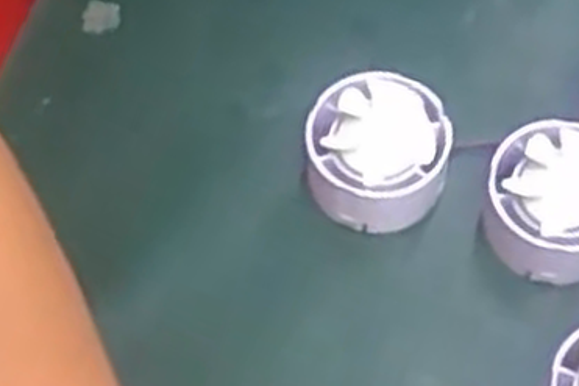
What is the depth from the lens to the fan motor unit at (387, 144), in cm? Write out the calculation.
Opposite edges: (378, 71), (378, 236)
Actual span across the view ≈ 5.4 cm
Span in the image = 236 - 71 = 165 px
Focal length ≈ 1200 px
Depth = focal length × actual span / span in the image = 1200 × 5.4 / 165 = 39.3 cm
